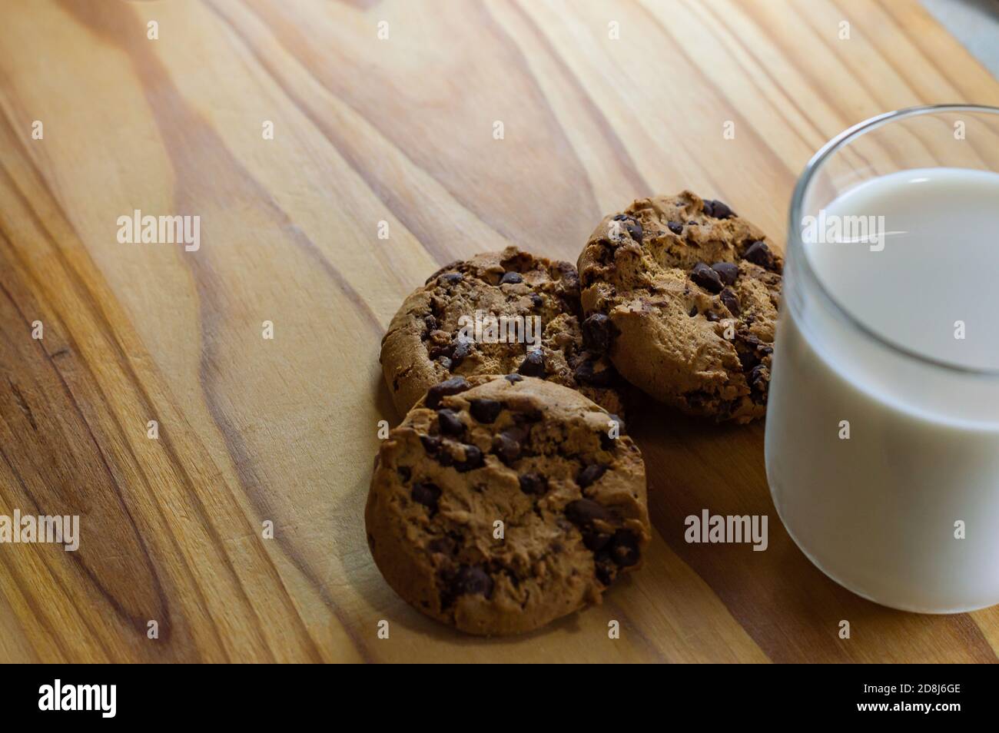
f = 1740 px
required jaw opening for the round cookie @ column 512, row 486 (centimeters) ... 6.4
